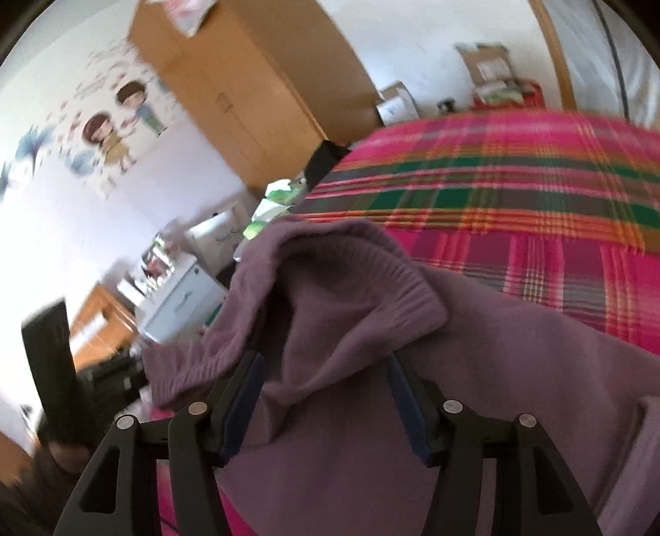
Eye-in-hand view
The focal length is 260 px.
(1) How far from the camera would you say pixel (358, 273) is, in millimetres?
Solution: Around 150 mm.
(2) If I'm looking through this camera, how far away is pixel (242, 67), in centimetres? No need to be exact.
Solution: The depth is 82 cm.
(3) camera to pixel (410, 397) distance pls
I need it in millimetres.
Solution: Its depth is about 77 mm.
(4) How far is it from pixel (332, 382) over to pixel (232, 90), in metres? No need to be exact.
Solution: I get 1.28 m.
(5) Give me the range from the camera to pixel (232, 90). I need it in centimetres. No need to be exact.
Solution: 95 cm.
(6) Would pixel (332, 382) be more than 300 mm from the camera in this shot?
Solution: No
